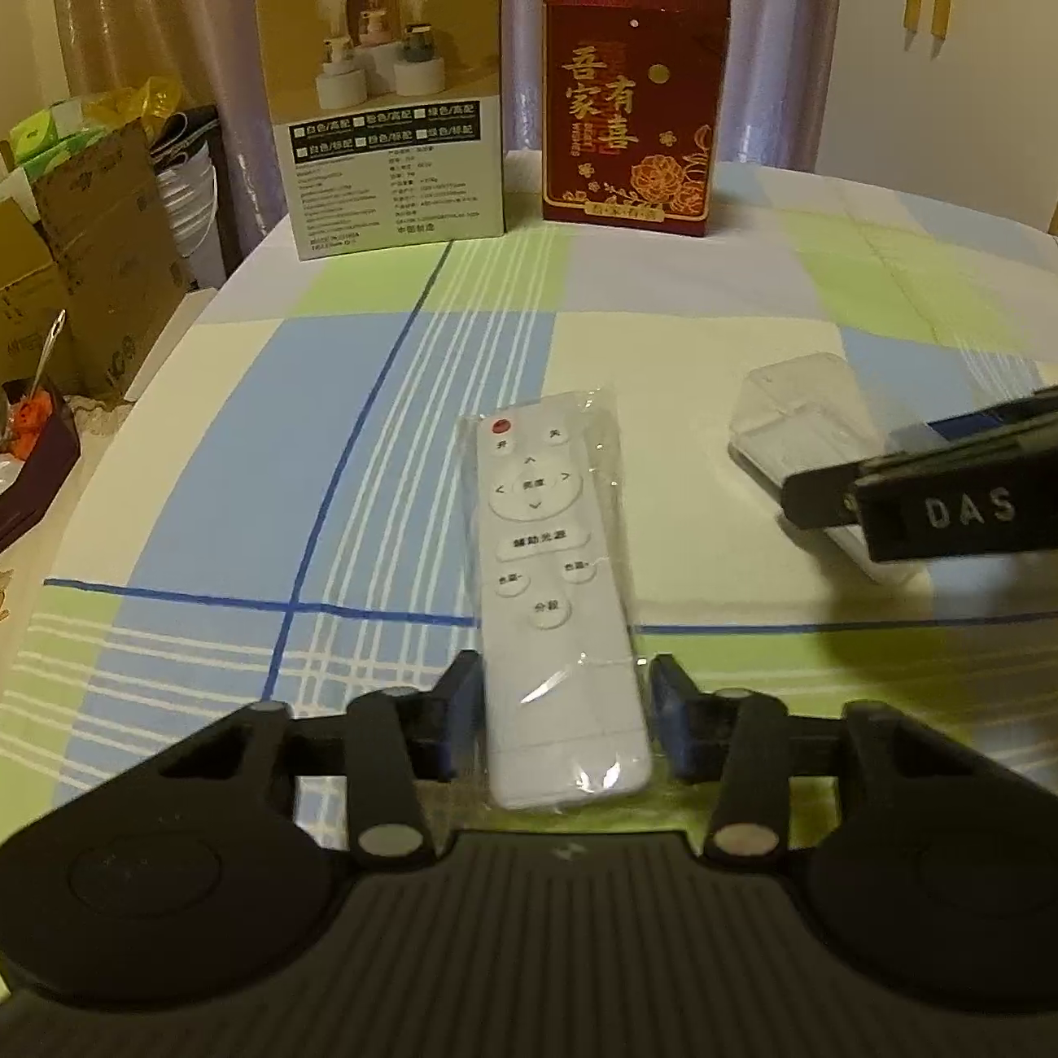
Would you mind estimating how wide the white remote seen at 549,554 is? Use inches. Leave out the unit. 1.7
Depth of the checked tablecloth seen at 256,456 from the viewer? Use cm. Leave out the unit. 22.2
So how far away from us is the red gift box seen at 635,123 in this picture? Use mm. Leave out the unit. 296
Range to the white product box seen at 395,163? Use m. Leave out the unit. 0.291
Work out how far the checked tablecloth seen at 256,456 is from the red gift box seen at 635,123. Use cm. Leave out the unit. 27.1
